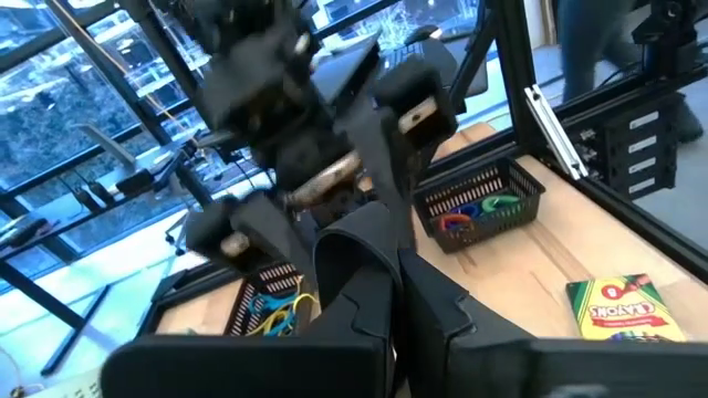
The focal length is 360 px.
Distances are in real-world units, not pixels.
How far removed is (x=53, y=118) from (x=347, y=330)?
12.705ft

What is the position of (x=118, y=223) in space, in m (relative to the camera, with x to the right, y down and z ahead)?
(-2.207, 0.198, 3.288)

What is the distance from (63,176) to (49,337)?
1.398 m

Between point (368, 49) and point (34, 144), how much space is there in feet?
10.886

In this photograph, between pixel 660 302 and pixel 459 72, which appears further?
pixel 459 72

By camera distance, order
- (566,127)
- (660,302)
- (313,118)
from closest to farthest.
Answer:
(313,118)
(660,302)
(566,127)

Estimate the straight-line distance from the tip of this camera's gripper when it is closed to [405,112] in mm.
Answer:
132

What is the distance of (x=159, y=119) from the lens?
121.52 inches

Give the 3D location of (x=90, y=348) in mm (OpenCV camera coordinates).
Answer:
(-1646, 902, 2183)

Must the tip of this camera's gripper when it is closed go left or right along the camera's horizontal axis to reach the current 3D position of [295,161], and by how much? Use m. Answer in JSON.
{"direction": "left", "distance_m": 0.049}

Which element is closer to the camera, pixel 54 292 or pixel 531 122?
pixel 531 122

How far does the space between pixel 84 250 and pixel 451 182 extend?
3953 mm

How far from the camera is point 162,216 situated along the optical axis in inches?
131.10

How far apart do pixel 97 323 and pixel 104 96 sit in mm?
1808

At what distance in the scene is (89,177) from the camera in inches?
125.26

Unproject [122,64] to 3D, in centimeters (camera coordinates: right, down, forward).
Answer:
(-188.9, -110.8, 284.9)

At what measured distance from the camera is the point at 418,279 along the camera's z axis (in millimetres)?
83

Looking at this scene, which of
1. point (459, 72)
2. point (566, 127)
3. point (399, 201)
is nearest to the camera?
point (399, 201)

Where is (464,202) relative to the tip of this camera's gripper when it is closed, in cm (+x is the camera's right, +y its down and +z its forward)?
(15.4, -1.8, 44.3)

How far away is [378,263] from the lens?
0.092 metres

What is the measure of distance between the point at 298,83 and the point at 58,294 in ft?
12.754

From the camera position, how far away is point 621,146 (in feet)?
1.922

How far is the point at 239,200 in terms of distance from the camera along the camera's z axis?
22.4 cm

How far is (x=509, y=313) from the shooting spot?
38.7 cm

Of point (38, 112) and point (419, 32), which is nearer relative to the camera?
point (419, 32)

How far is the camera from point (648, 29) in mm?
540

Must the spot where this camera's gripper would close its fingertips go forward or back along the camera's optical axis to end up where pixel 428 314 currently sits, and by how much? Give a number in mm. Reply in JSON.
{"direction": "back", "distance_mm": 41}
